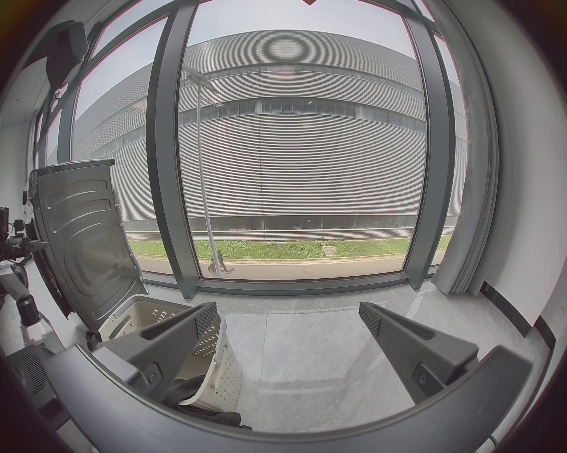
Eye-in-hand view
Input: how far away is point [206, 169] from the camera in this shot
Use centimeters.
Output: 70.4 cm
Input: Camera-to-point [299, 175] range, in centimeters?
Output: 72.5 cm
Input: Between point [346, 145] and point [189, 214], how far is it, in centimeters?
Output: 91.4 cm
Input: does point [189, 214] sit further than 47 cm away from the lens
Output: yep
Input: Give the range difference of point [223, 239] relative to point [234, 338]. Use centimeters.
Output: 24.2 cm
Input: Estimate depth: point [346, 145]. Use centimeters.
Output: 67.4 cm
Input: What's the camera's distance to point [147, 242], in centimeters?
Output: 83.9 cm
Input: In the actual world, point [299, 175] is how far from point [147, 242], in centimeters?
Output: 108.0 cm
